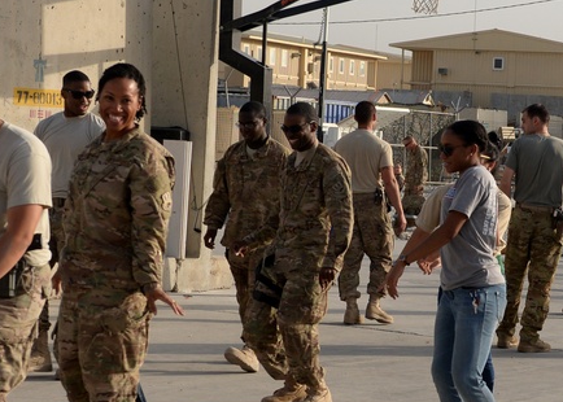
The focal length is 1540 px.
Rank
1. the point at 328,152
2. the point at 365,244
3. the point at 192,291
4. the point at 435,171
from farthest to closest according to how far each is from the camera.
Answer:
the point at 435,171, the point at 192,291, the point at 365,244, the point at 328,152

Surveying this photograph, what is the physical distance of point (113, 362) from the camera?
21.8 ft

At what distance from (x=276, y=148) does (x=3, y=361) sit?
14.9ft

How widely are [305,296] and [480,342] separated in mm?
1581

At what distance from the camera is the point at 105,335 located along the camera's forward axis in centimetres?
663

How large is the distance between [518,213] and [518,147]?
0.57m

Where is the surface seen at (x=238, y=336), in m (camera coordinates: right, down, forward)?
(-0.36, 1.12, 12.70)

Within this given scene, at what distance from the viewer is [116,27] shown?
53.0 ft

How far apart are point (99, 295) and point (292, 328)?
2.32 m

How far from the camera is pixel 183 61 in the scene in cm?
1658

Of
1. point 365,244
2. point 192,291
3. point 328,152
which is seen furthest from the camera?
point 192,291

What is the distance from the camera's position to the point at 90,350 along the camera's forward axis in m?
6.64

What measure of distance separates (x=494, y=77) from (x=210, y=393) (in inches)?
2854

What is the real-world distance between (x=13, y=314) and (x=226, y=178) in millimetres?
4574

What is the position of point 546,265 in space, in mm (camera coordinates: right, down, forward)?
(2092, 510, 12238)

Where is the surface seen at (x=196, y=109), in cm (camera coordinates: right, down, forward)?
(-91, -98, 1655)

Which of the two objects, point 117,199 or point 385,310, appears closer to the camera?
point 117,199

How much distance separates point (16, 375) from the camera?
573 centimetres

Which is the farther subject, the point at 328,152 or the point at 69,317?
the point at 328,152

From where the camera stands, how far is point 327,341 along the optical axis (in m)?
12.7

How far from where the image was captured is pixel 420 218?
8.85m

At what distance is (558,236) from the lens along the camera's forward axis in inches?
485

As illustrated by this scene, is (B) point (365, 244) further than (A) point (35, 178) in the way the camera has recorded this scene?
Yes
